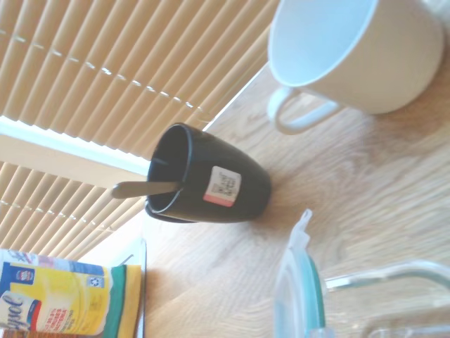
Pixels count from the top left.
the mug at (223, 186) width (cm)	8
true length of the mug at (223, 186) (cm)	12
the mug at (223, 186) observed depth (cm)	36
